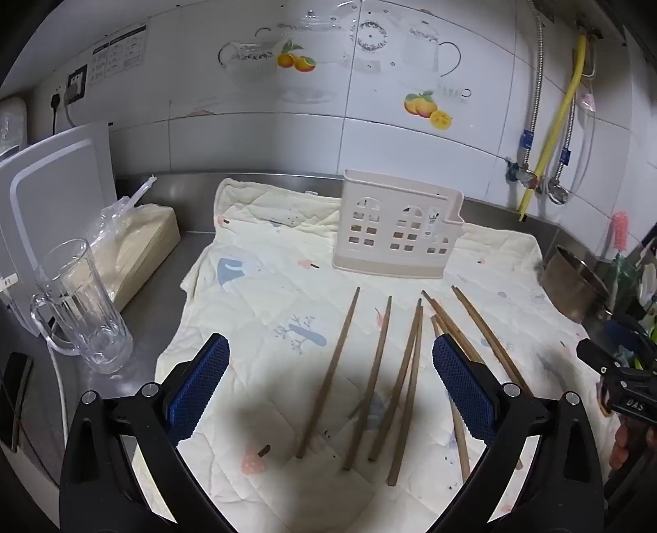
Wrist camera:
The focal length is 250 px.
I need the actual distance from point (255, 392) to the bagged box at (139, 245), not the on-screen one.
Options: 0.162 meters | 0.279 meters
0.279 meters
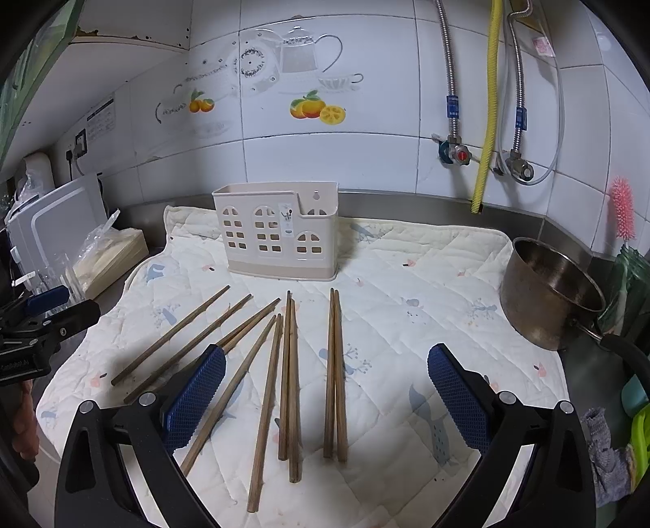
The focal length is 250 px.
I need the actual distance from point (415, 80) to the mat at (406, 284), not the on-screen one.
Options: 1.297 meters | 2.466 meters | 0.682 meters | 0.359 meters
0.359 meters
